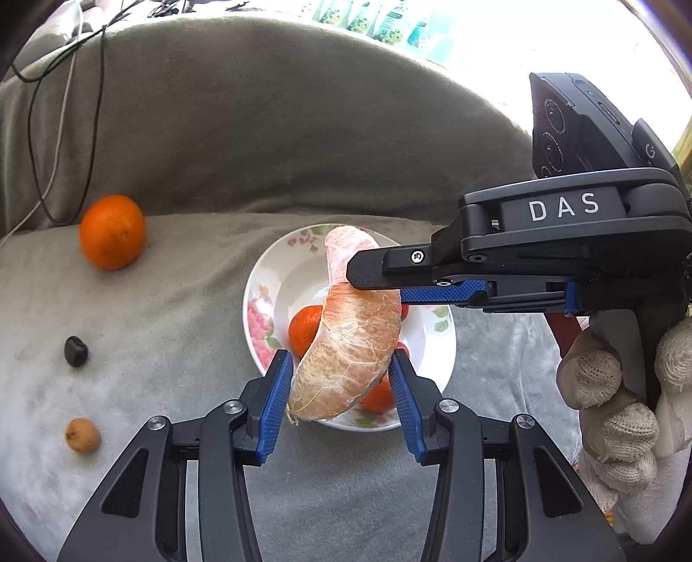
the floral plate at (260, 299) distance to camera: 19 cm
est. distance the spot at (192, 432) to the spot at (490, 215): 11 cm
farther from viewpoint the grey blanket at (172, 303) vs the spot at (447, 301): The grey blanket at (172, 303)
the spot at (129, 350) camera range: 15 cm
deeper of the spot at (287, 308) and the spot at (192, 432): The spot at (287, 308)
